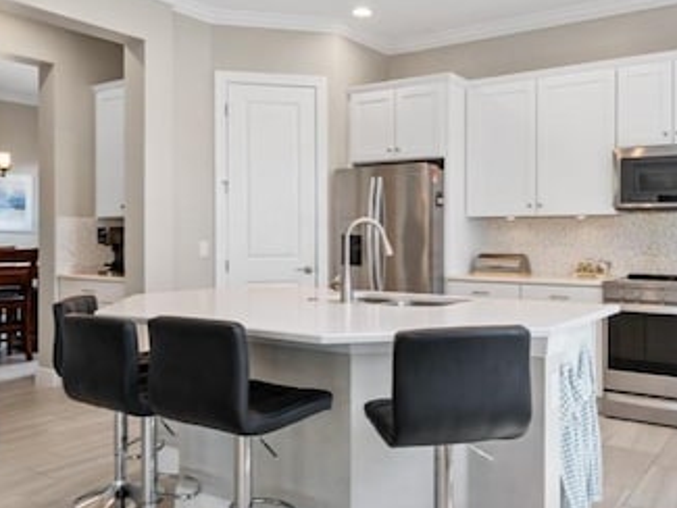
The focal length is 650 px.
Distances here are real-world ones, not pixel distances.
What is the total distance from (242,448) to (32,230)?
28.6 feet

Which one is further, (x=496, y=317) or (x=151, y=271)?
(x=151, y=271)

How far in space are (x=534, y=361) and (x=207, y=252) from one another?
11.3 ft

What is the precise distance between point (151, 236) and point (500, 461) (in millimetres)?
3274

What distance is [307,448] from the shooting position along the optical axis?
247cm

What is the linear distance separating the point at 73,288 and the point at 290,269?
1802 mm

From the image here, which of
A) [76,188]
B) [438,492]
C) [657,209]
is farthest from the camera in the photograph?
[76,188]

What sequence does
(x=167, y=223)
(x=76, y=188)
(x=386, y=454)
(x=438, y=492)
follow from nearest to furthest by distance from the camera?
(x=438, y=492) < (x=386, y=454) < (x=167, y=223) < (x=76, y=188)

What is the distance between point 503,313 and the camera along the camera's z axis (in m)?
2.37

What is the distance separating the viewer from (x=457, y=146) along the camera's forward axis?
4.99 metres

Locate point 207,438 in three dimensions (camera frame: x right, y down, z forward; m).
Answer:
(-0.54, 0.77, 2.83)

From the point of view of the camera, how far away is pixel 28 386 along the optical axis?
5.60m

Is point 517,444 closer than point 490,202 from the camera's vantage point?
Yes

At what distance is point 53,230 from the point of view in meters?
5.62

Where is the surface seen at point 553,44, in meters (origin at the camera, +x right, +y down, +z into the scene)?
(1.70, -1.65, 4.92)

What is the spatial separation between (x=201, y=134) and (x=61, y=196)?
144cm

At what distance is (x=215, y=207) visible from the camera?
514 cm

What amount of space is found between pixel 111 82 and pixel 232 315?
4041 mm

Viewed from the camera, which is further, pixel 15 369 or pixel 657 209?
pixel 15 369

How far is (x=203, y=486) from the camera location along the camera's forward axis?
2.83 meters

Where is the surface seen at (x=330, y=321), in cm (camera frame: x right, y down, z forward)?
(-2, 23, 221)

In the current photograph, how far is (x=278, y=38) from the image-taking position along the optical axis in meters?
5.28

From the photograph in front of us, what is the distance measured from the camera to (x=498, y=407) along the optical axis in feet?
5.85
